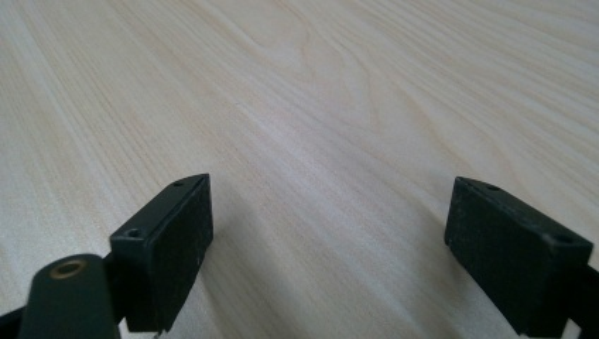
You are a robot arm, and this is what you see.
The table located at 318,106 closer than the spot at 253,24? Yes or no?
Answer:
Yes
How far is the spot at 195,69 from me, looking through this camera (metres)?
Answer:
0.142 m
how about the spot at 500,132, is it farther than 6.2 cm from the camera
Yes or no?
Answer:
Yes
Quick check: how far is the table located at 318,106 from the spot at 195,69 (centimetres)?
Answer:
6.0 cm
